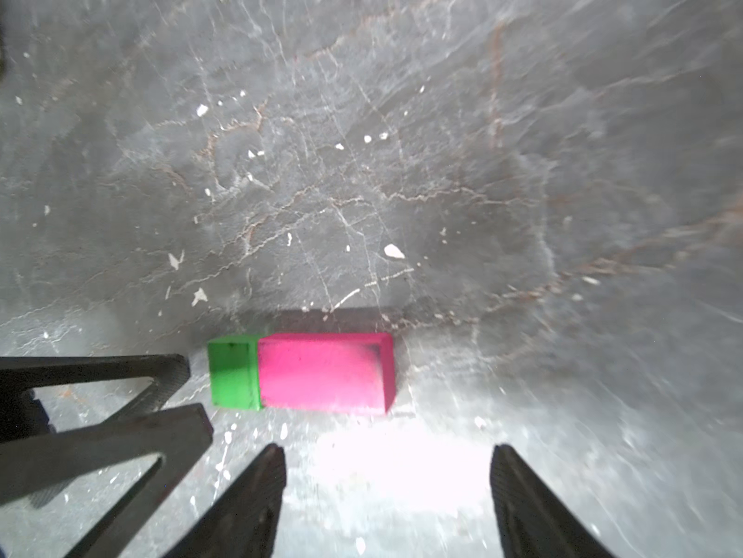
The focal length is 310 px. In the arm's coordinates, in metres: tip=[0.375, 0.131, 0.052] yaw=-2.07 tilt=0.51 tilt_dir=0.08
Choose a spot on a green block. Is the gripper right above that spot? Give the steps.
Green block: at (233, 349)
Where the gripper would land: (422, 402)
Error right in the image: about -0.085 m
Error up in the image: about 0.018 m
Image right, in the arm's axes = (cos(yaw), sin(yaw)) = (cos(-2.07), sin(-2.07)) = (-0.479, -0.878)
Image up, in the arm's axes = (-sin(yaw), cos(yaw)) = (0.878, -0.479)
Move = error right * image right + error up * image up = -0.085 * (-0.479, -0.878) + 0.018 * (0.878, -0.479) = (0.057, 0.066) m
Target = tip + move = (0.375, 0.131) + (0.057, 0.066) = (0.432, 0.197) m
Length of the move = sqrt(0.057^2 + 0.066^2) = 0.087 m
Lined up (within 0.02 m)? 0.087 >= 0.02, so no
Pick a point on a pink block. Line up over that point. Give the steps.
Pink block: at (320, 370)
Where the gripper would land: (422, 402)
Error right in the image: about -0.040 m
Error up in the image: about 0.013 m
Image right, in the arm's axes = (cos(yaw), sin(yaw)) = (cos(-2.07), sin(-2.07)) = (-0.479, -0.878)
Image up, in the arm's axes = (-sin(yaw), cos(yaw)) = (0.878, -0.479)
Move = error right * image right + error up * image up = -0.040 * (-0.479, -0.878) + 0.013 * (0.878, -0.479) = (0.031, 0.029) m
Target = tip + move = (0.375, 0.131) + (0.031, 0.029) = (0.406, 0.160) m
Length of the move = sqrt(0.031^2 + 0.029^2) = 0.042 m
Lined up before moving (within 0.02 m)? 0.042 >= 0.02, so no
